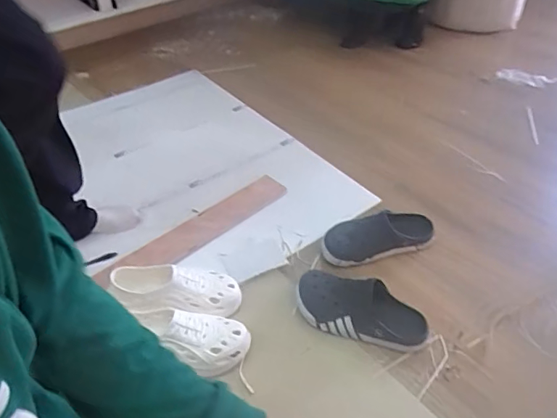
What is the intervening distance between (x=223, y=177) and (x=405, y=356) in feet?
2.266

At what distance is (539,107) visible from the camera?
152.5 cm

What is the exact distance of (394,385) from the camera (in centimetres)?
87.1

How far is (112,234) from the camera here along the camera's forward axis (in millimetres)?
1092

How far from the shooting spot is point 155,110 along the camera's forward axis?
153.9 cm

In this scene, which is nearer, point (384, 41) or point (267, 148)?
point (267, 148)

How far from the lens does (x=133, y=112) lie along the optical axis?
1.528 m

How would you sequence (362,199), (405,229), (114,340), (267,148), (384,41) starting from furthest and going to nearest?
(384,41) → (267,148) → (362,199) → (405,229) → (114,340)

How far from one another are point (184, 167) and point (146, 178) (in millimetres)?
111

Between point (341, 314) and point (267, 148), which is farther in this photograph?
point (267, 148)

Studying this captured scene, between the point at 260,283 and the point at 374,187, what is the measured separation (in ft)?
1.548

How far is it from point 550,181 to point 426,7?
2.793ft

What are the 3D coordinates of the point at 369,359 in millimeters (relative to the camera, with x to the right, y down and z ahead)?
(176, 291, 905)

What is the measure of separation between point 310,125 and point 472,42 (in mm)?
846

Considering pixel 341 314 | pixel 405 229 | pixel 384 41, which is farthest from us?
pixel 384 41

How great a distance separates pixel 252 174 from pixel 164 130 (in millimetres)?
358

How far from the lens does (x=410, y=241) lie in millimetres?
1072

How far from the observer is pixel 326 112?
1.600m

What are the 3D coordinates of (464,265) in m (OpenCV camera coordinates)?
(0.433, 0.132, 1.090)

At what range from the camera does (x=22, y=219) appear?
27.4 cm

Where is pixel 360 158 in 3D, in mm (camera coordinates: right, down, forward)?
(233, -144, 1335)

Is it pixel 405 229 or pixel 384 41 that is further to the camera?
pixel 384 41

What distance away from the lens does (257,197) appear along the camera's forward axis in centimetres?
122.4
